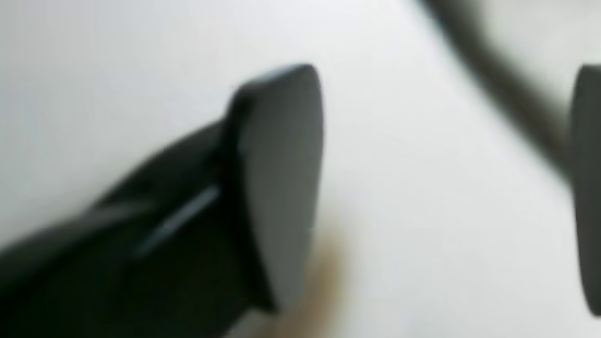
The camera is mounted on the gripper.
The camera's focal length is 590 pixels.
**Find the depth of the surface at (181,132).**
Somewhere near 0.156 m.

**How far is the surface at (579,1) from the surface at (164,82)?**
Best guess: 0.127 m.

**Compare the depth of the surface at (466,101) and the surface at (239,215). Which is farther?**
The surface at (466,101) sits farther back.

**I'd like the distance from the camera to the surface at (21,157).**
0.150 m or so.

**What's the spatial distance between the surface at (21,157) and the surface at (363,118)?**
approx 0.079 m

